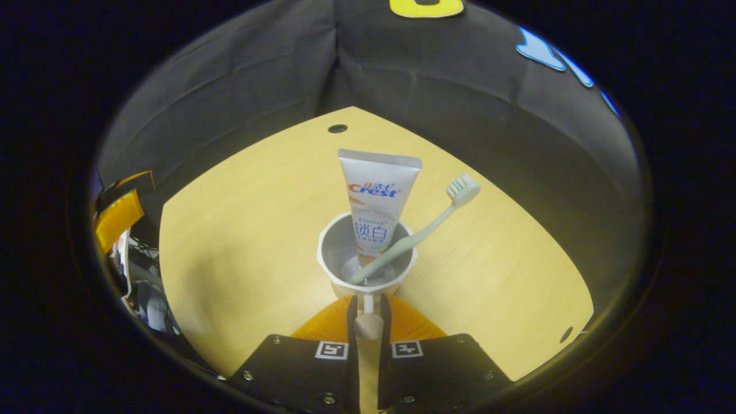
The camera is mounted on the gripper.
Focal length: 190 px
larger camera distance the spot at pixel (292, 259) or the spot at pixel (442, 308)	The spot at pixel (292, 259)
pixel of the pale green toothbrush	(414, 240)
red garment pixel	Not visible
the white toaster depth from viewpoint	Can't see any white toaster
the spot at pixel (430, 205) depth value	25.4 cm
